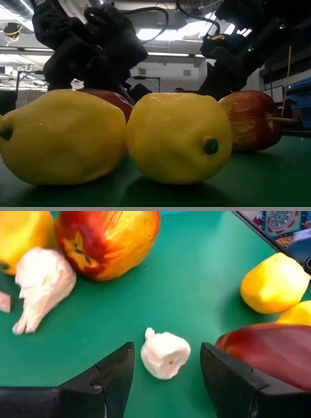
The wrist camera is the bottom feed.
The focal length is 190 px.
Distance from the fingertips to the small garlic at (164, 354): 11 millimeters.
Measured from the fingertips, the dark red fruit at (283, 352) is 60 millimeters away.
